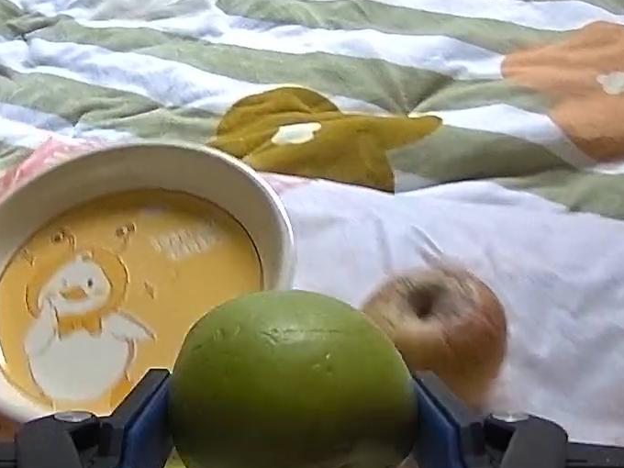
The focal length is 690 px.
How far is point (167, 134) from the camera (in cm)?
81.6
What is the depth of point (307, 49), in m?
0.899
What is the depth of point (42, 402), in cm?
33.6
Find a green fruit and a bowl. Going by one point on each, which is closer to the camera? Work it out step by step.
Green fruit: at (289, 394), depth ≈ 11.2 cm
Bowl: at (223, 183), depth ≈ 41.9 cm
Compare the depths: 11.2 < 41.9
Closer: green fruit
